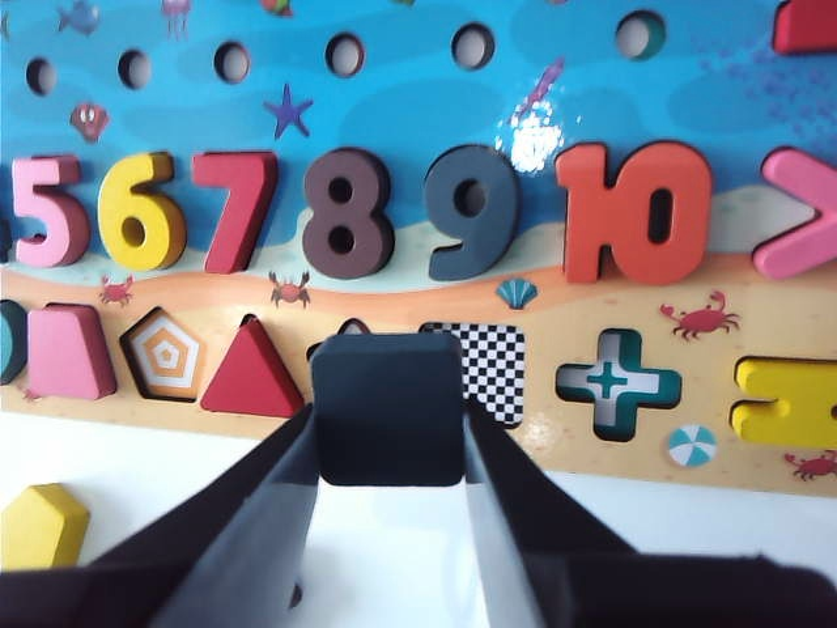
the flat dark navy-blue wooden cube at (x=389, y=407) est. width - 29 mm
